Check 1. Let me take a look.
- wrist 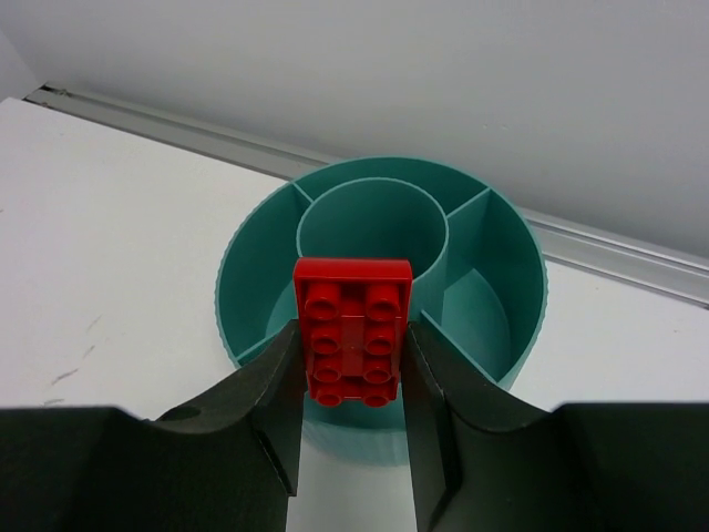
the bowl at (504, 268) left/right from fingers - Right by 7.9 centimetres
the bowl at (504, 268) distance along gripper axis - 7.1 centimetres
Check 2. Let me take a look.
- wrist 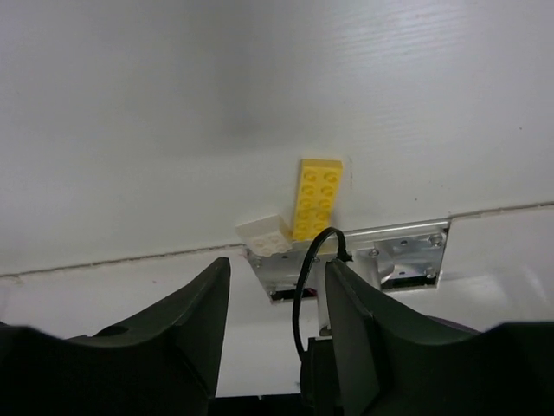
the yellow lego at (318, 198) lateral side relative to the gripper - Right
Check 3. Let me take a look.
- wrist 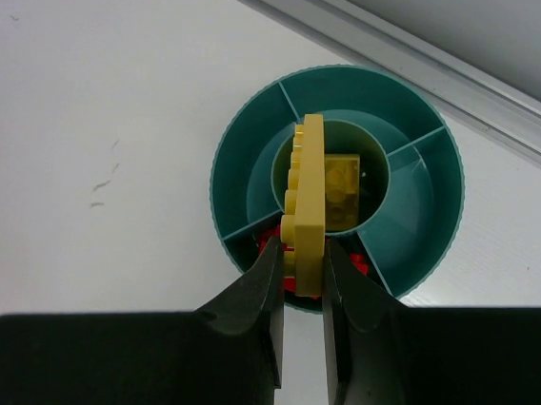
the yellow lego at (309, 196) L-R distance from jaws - Right by 0.2 centimetres
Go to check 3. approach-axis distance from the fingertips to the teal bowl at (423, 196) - 9.6 centimetres
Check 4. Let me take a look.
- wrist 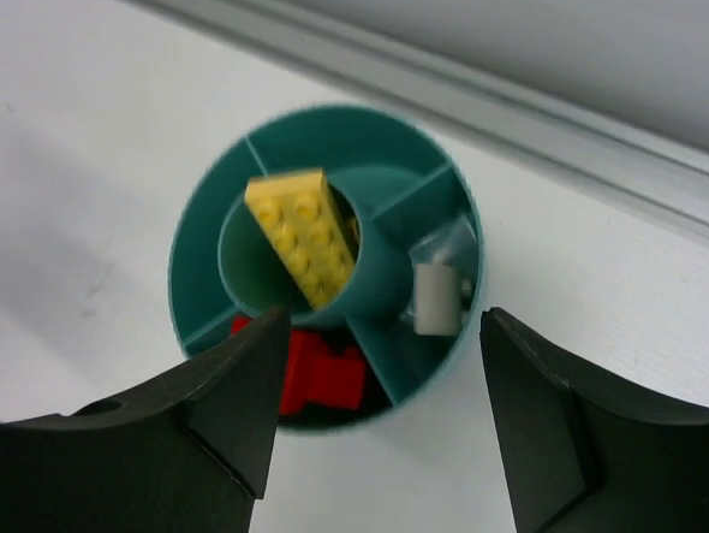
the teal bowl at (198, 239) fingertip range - 13.2 centimetres
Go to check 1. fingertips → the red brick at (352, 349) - 1.4 centimetres
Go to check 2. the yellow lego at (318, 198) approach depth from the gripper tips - 11.5 centimetres
